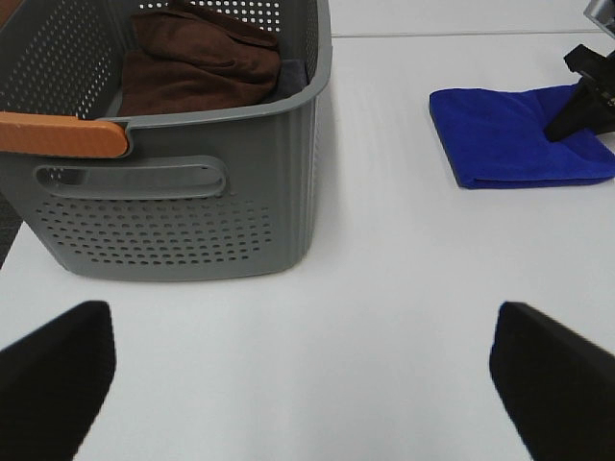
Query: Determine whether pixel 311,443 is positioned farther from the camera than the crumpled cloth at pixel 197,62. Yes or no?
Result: No.
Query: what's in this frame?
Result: A basket with dark cloth inside stands on a white surface, with a folded cloth off to the right and gripper parts in view.
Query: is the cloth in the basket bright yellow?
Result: no, it's dark brown
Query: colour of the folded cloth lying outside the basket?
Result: dark blue
